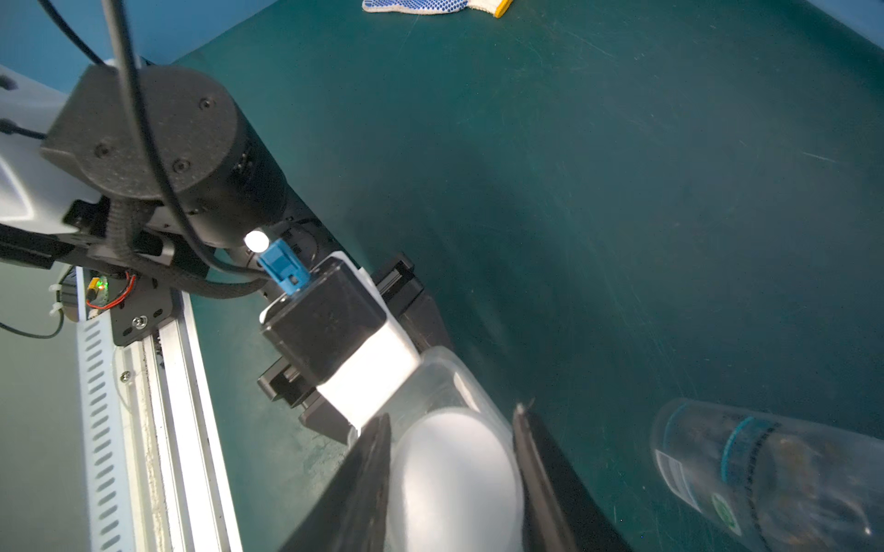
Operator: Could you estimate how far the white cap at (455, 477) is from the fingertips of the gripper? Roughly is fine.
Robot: About 2 cm
